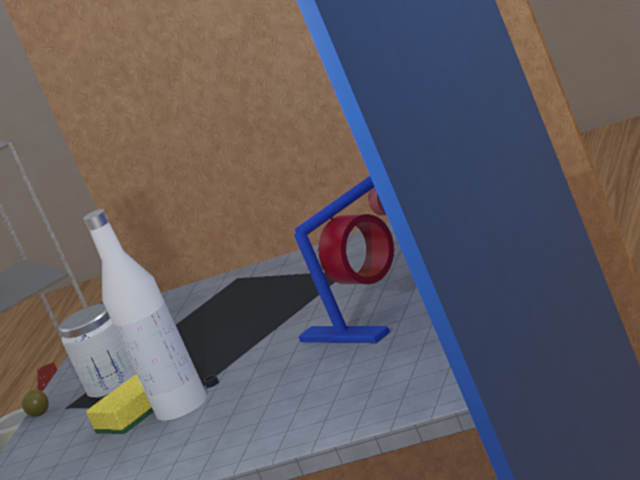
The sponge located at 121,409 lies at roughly 3.4 m from the camera.
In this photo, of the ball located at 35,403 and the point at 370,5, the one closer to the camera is the point at 370,5.
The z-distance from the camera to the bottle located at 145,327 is 3.3 m.
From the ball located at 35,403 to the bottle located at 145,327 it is 0.3 m.
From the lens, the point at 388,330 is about 3.3 m away.
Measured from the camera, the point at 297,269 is 3.7 m away.
